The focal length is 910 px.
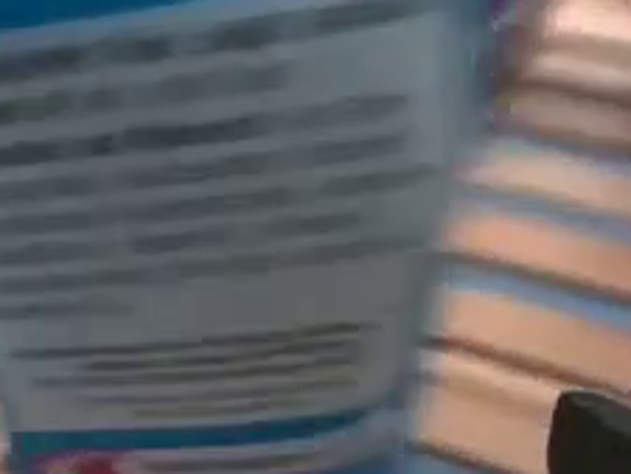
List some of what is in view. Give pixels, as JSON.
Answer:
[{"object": "box", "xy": [178, 237]}]

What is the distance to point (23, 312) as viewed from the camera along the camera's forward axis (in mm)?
61

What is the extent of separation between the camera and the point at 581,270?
20.8 centimetres

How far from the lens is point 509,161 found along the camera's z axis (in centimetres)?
23.5

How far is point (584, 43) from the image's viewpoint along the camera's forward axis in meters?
0.277

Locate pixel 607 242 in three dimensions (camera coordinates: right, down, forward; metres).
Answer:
(0.063, 0.002, 0.216)

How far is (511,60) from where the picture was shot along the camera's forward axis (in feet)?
0.752

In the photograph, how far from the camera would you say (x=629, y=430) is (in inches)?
3.94

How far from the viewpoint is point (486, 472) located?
169 millimetres

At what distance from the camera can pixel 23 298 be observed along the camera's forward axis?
6.0cm
